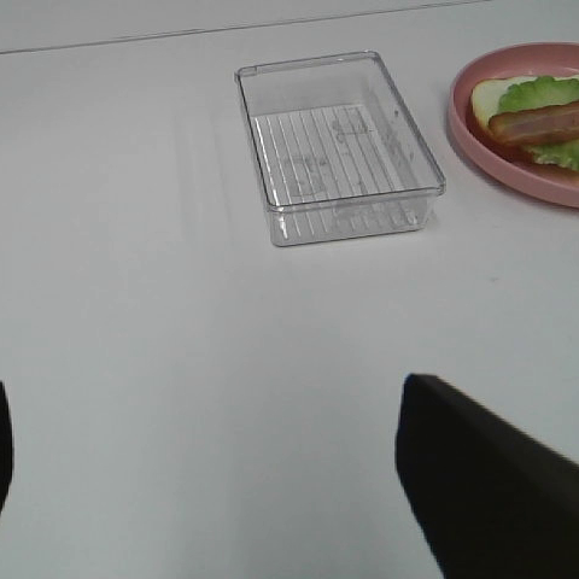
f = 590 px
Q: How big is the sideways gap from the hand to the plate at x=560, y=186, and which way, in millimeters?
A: 279mm right
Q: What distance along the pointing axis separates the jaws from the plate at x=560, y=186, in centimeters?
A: 34.7cm
